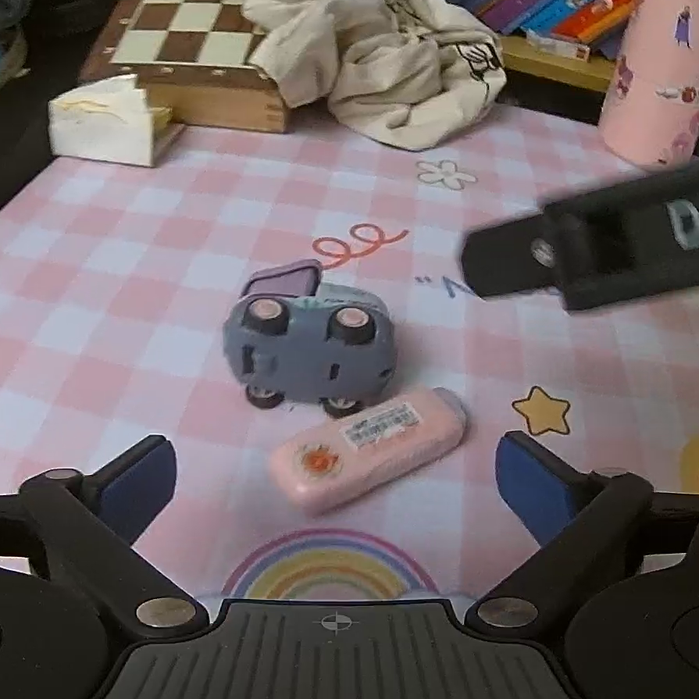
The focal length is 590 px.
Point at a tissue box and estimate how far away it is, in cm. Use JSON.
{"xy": [103, 125], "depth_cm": 33.6}
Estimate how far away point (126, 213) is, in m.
0.310
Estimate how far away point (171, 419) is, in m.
0.212
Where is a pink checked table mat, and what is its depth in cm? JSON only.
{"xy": [87, 309], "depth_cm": 25.1}
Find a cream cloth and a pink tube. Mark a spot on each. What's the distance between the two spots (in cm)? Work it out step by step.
Cream cloth: pixel (361, 20), depth ≈ 36.5 cm
Pink tube: pixel (369, 449), depth ≈ 18.8 cm
Offset in the image plane ≈ 23.9 cm
Depth offset = 36.5 - 18.8 = 17.7 cm
Distance = √(offset in the image plane² + depth offset²) = √(23.9² + 17.7²) = 29.7 cm
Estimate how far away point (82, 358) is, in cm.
22.9
